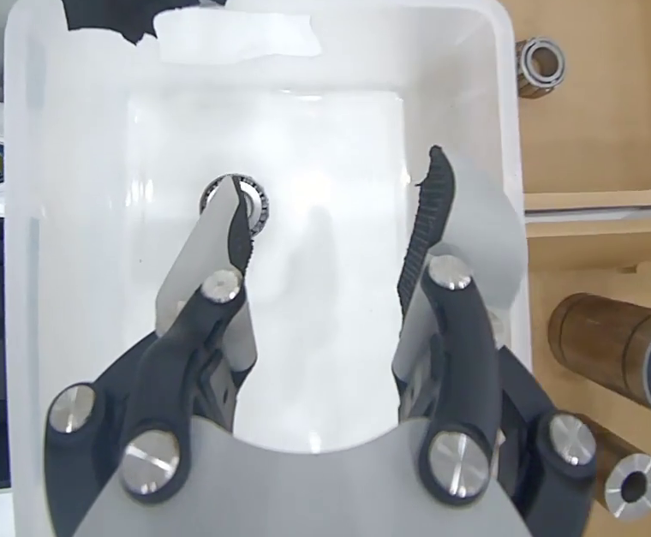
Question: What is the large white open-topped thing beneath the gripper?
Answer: A plastic bin

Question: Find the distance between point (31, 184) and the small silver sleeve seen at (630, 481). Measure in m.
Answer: Around 0.319 metres.

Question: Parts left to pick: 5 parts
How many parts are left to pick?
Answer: There are 5 parts left to pick.

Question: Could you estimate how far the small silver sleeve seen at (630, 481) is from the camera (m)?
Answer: Around 0.233 metres.

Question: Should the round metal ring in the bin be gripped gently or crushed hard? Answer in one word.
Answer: Gently

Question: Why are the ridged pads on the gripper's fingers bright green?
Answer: The ridged pads on the gripper's fingers are black, not green.

